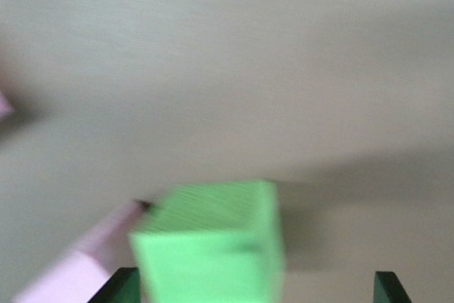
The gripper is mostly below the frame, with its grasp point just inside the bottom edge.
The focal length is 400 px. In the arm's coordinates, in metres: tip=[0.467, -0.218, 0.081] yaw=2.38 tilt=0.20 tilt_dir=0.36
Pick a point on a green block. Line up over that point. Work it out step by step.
Green block: pixel (213, 271)
Where the gripper would land: (266, 254)
Offset right in the image ≈ -0.026 m
Offset up in the image ≈ -0.009 m
Image right, in the arm's axes = (cos(yaw), sin(yaw)) = (cos(2.38), sin(2.38)) = (-0.724, 0.690)
Image up, in the arm's axes = (-sin(yaw), cos(yaw)) = (-0.690, -0.724)
Move = offset right × image right + offset up × image up = -0.026 × (-0.724, 0.690) + (-0.009) × (-0.690, -0.724) = (0.025, -0.011) m
Target = tip + move = (0.467, -0.218) + (0.025, -0.011) = (0.492, -0.229) m
Length of the move = √(0.025² + (-0.011)²) = 0.027 m
Lined up before the move (within 0.02 m)? 0.027 ≥ 0.02, so no
